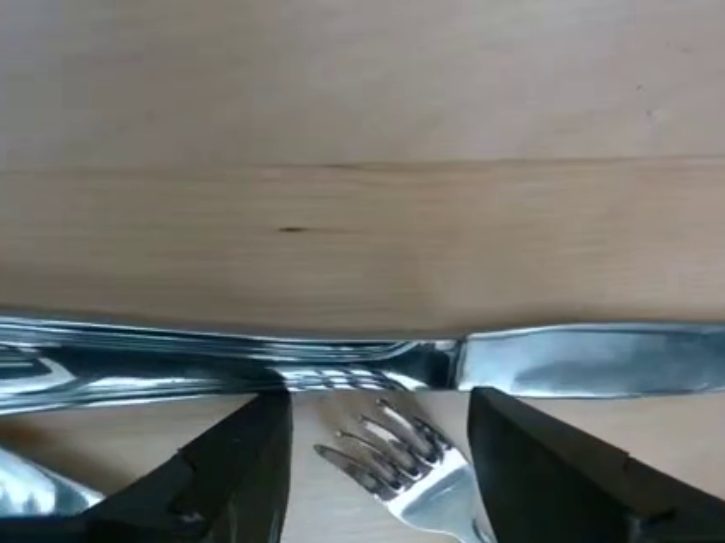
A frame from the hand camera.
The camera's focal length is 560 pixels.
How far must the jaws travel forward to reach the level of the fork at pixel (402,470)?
0.6 centimeters
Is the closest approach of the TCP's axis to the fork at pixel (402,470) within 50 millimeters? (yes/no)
yes
